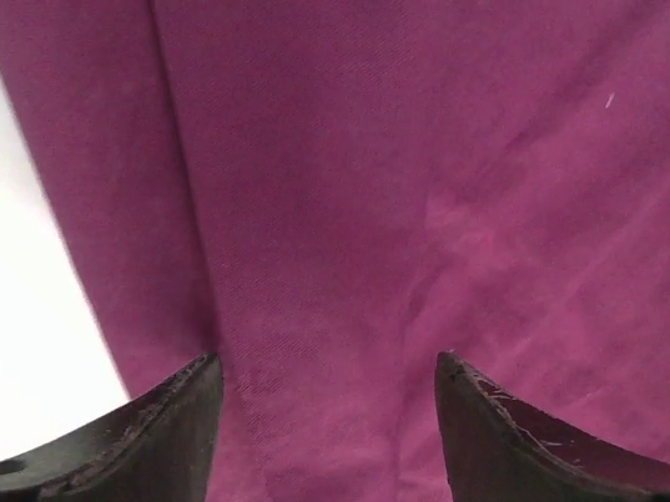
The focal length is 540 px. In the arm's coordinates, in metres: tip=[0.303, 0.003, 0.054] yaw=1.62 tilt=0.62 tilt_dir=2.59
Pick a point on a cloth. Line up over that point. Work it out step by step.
Cloth: at (368, 186)
Going straight down, the gripper lands at: (289, 318)
Offset right in the image ≈ 0.028 m
Offset up in the image ≈ 0.042 m
Image right, in the arm's axes = (cos(yaw), sin(yaw)) = (cos(1.62), sin(1.62)) = (-0.049, 0.999)
Image up, in the arm's axes = (-sin(yaw), cos(yaw)) = (-0.999, -0.049)
Move = offset right × image right + offset up × image up = 0.028 × (-0.049, 0.999) + 0.042 × (-0.999, -0.049) = (-0.043, 0.026) m
Goal = tip + move = (0.303, 0.003) + (-0.043, 0.026) = (0.260, 0.029) m
Distance to move = √((-0.043)² + 0.026²) = 0.050 m
Lined up before the move (within 0.02 m)? 0.050 ≥ 0.02, so no
